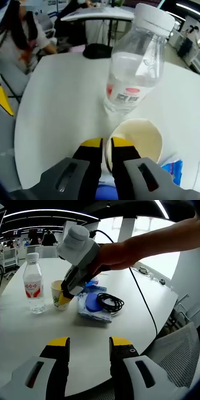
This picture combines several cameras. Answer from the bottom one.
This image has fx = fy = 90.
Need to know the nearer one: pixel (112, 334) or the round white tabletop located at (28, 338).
round white tabletop located at (28, 338)

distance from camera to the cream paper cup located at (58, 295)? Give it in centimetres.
21.9

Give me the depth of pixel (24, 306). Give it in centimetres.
22.0

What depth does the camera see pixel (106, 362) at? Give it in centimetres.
16.8

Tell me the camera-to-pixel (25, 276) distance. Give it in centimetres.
14.5

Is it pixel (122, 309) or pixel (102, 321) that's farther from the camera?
pixel (122, 309)

